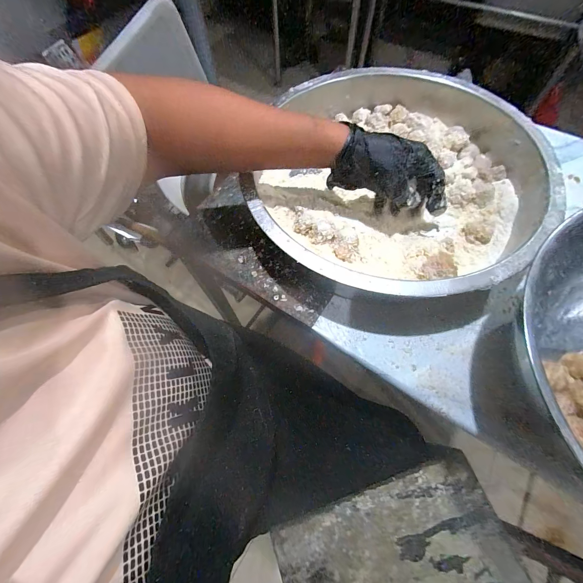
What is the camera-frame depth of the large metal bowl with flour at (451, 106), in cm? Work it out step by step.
Edges: (240, 182), (564, 182)
Actual size across the line of sight ≈ 43.8 cm
Size in the image = 564 - 240 = 324 px
Focal length ≈ 280 px
Distance = focal length * actual size / size in the image = 280 * 43.8 / 324 = 37.9 cm
